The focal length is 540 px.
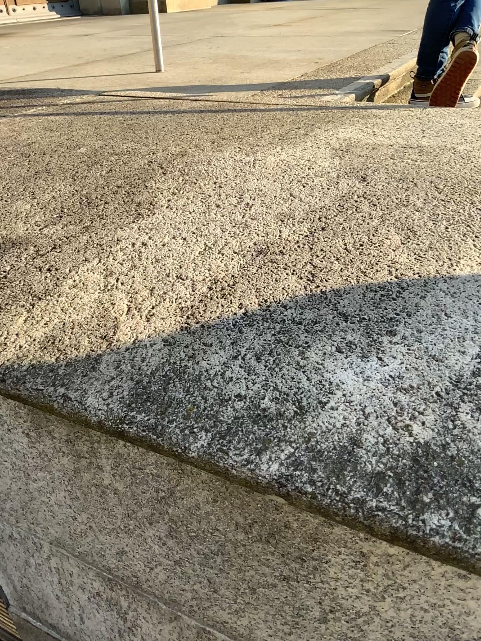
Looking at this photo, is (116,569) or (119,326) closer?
(119,326)

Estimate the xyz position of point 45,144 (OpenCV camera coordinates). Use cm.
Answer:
(-48, -43, 132)

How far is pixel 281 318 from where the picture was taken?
61 cm

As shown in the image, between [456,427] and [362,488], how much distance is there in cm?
10

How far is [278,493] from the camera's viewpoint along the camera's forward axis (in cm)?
46

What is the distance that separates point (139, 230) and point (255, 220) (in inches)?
7.2

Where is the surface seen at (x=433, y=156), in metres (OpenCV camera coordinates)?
(0.38, -0.33, 1.07)

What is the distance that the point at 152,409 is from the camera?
0.50 metres

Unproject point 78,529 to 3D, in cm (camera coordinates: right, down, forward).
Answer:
(-29, 37, 95)

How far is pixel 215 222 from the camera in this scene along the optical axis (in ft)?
2.79

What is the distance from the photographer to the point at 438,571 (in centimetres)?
58

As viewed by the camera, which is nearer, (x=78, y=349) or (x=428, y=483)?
(x=428, y=483)

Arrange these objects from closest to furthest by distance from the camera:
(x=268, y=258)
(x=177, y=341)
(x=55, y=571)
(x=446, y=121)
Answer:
(x=177, y=341) < (x=268, y=258) < (x=55, y=571) < (x=446, y=121)

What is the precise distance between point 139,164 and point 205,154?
145 millimetres

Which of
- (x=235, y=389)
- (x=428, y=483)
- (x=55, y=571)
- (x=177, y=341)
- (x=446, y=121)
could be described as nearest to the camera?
(x=428, y=483)

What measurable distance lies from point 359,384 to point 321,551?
255mm

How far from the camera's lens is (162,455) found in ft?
1.88

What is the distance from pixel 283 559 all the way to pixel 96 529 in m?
0.38

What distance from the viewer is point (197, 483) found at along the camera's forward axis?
0.70 meters

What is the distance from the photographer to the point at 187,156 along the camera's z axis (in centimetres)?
116

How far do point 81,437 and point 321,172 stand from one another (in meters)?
0.64

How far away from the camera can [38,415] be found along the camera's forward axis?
2.66ft

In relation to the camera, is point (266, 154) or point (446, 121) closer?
point (266, 154)
